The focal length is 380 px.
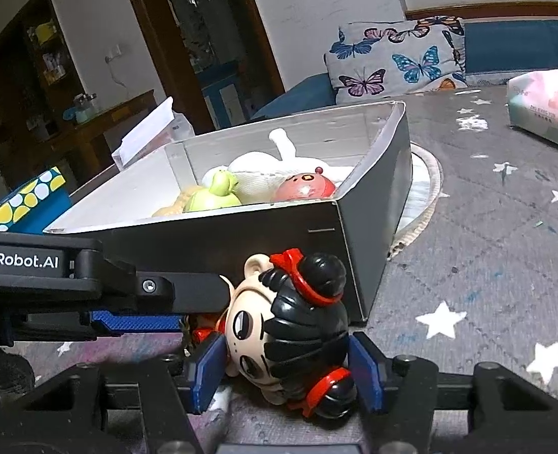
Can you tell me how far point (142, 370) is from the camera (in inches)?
3.42

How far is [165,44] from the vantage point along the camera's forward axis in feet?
7.799

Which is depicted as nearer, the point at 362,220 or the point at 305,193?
the point at 362,220

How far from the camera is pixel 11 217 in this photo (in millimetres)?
443

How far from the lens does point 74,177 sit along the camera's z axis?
3678 millimetres

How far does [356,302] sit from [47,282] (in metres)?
0.141

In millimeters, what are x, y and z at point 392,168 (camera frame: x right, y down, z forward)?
(71, -37, 228)

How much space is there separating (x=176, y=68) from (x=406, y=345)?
273.2 centimetres

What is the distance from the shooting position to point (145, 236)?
0.221 metres

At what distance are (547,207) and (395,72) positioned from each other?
147.5 centimetres

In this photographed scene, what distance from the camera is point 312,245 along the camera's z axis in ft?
0.578

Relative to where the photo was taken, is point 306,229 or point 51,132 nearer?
point 306,229

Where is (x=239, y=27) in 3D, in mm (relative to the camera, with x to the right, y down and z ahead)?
(-432, -2154, 3654)

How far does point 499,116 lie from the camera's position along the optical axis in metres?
0.396

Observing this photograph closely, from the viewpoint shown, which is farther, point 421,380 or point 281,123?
point 281,123

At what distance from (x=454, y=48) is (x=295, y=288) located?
1723 millimetres

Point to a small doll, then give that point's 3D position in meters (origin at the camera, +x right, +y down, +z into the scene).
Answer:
(287, 335), at (0.003, 0.037, 0.125)

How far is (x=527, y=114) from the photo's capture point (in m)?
0.317
